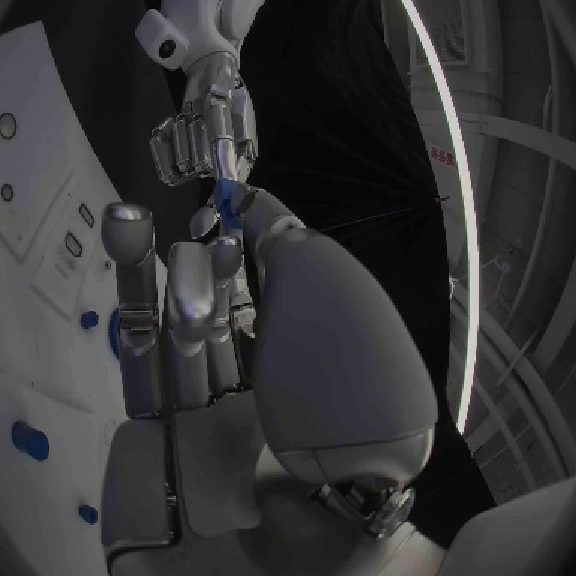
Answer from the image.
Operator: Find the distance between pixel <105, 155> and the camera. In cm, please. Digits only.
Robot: 18.0
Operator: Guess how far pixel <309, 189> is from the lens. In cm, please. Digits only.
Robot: 77.4
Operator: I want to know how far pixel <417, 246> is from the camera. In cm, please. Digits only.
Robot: 87.3
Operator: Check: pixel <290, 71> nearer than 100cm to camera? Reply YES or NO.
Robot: YES
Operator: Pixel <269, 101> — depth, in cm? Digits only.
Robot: 65.6
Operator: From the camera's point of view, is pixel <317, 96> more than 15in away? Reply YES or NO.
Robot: YES
